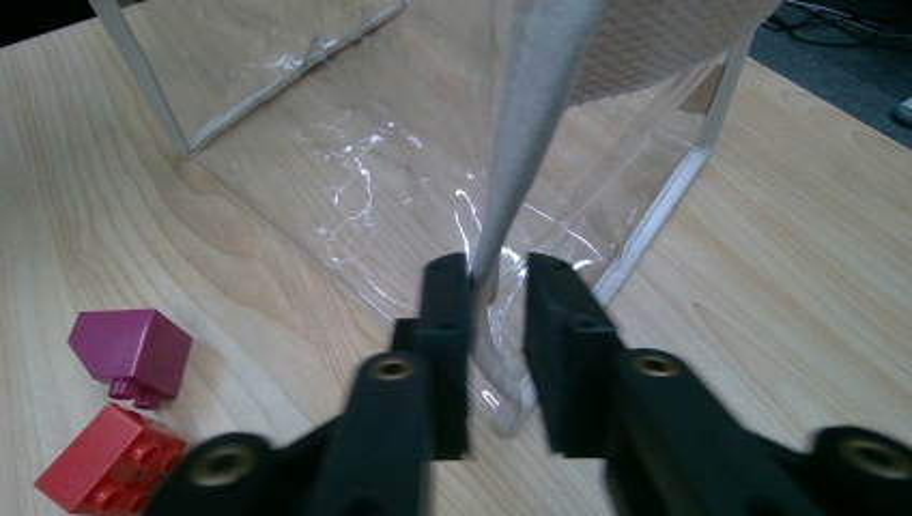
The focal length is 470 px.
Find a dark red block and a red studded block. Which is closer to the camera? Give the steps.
Dark red block: pixel (132, 347), depth ≈ 18.0 cm
Red studded block: pixel (115, 463), depth ≈ 15.9 cm
Depths: 15.9 < 18.0
Answer: red studded block
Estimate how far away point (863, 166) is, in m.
0.265
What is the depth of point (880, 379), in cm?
20.1
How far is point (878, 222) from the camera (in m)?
0.244
